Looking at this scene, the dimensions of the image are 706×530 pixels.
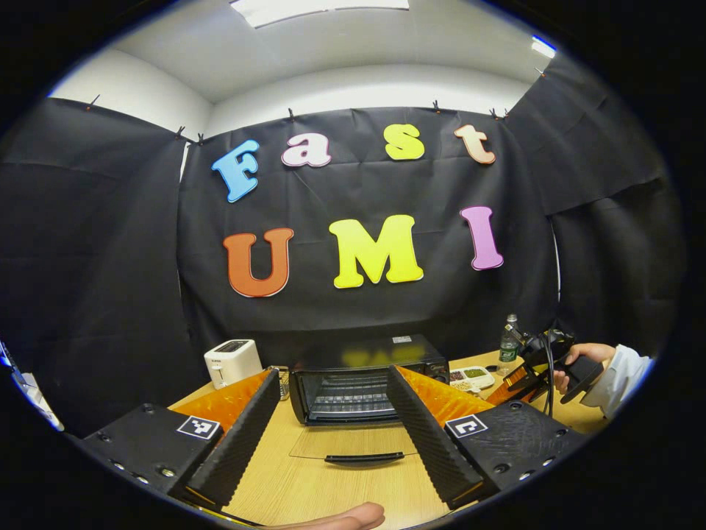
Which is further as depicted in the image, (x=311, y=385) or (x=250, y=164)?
(x=250, y=164)

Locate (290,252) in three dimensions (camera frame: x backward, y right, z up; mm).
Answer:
(-884, -242, 54)

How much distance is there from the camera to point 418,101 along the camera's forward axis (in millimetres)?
987

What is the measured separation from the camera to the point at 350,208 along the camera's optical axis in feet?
2.978

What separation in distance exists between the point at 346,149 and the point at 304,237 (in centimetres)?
49.6

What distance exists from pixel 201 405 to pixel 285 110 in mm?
1431

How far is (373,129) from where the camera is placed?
0.948 metres

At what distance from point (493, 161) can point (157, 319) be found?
5.441 feet

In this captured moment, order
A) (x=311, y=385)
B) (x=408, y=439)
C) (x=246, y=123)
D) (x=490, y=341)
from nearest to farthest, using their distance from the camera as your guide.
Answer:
(x=408, y=439) → (x=311, y=385) → (x=490, y=341) → (x=246, y=123)

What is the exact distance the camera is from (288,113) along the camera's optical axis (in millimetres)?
1004

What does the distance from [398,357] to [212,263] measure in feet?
2.770

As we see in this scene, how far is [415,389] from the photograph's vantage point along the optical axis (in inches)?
4.25

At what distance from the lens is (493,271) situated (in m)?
0.832

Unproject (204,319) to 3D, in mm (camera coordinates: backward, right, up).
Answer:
(-864, -656, -275)

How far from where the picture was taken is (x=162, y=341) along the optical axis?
2.212 feet

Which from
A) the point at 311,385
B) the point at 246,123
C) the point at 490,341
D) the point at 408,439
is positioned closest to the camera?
the point at 408,439

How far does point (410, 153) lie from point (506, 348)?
0.944 meters

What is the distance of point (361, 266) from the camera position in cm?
86.9

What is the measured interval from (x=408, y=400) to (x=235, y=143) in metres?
1.290

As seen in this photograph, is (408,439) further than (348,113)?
No

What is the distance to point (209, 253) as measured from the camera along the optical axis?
0.875 metres

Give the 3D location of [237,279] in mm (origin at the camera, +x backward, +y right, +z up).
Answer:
(-870, -465, -65)

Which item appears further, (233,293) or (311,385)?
(233,293)
